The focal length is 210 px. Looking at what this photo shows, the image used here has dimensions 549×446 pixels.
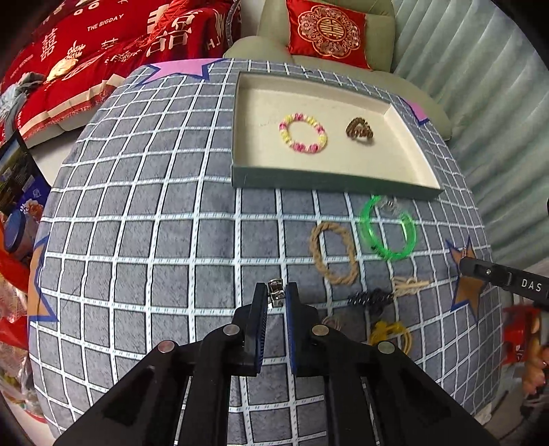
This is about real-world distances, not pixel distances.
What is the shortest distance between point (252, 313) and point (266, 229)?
114 mm

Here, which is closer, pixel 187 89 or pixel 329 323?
pixel 329 323

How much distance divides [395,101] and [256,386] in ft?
2.038

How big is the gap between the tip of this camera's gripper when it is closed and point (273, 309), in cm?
4.4

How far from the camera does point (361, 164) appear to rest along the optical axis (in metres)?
0.250

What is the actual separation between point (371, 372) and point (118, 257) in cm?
20.5

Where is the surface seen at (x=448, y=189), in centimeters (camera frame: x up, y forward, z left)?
(8.6, 29.7, -32.6)

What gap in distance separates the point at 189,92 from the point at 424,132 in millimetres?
502

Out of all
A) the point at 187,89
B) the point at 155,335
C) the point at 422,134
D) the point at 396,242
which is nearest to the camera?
the point at 155,335

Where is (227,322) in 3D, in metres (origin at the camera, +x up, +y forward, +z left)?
(-0.070, 0.155, 0.039)

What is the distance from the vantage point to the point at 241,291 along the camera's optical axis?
0.548 ft

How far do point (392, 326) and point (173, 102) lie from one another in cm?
40.2

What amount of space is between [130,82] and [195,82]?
0.157 metres

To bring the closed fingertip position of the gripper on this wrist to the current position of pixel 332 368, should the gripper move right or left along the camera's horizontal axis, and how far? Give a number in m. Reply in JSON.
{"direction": "right", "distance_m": 0.017}

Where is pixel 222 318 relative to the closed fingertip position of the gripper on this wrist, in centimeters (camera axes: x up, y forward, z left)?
(-3.2, 2.5, 4.3)

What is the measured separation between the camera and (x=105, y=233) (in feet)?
0.521

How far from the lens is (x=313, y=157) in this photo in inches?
9.31

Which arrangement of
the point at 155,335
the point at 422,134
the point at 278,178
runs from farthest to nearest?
the point at 422,134, the point at 278,178, the point at 155,335

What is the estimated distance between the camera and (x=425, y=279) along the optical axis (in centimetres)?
20.6

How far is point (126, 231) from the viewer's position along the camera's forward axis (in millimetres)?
166

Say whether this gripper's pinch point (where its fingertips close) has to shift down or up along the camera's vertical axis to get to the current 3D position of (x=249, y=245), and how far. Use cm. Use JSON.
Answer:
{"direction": "up", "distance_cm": 2.5}

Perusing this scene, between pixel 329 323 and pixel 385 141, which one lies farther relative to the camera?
pixel 385 141

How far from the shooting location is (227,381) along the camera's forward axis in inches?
2.05

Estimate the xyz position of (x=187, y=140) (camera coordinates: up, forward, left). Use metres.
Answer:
(0.113, 0.219, 0.107)

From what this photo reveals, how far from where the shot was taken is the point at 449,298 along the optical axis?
203mm

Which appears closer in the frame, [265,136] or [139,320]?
[139,320]

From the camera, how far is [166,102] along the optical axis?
9.69 inches
